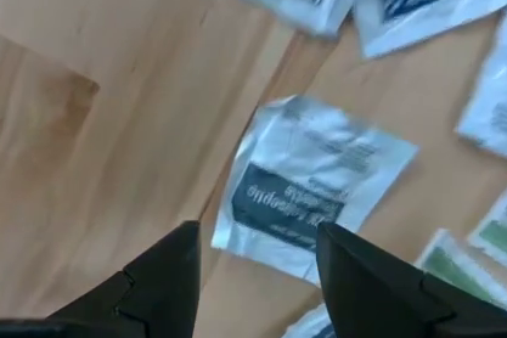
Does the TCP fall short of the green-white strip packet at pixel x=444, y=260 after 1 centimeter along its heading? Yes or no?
Yes
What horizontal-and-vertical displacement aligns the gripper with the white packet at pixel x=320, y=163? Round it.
Right 2 centimeters / up 2 centimeters
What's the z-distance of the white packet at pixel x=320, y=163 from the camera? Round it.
12 centimeters
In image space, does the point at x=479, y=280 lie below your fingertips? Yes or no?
Yes
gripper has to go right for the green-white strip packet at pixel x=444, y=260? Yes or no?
Yes
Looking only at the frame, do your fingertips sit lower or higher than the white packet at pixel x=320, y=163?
Lower
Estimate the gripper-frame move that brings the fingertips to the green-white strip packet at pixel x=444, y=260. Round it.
Right 7 centimeters / down 2 centimeters / forward 2 centimeters
